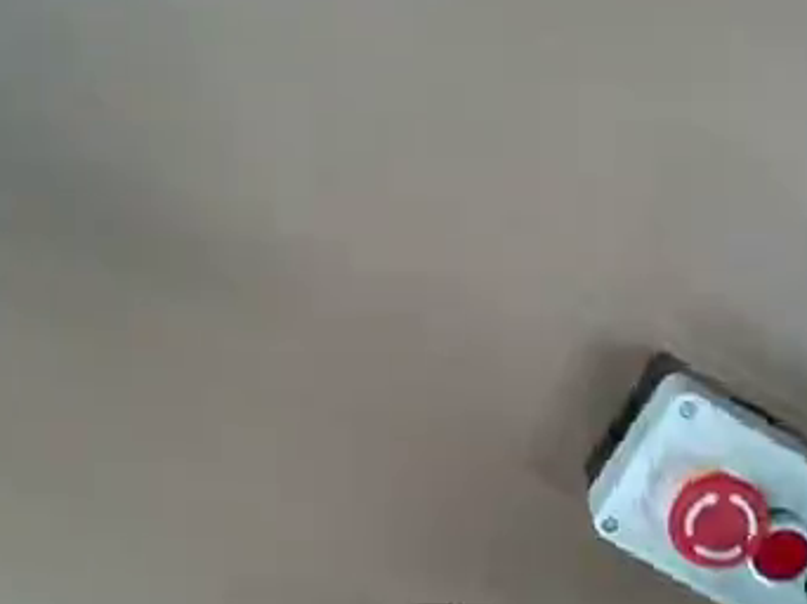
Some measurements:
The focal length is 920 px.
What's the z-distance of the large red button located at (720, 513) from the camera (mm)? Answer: 349 millimeters
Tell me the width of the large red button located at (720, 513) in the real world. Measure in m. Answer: 0.034 meters
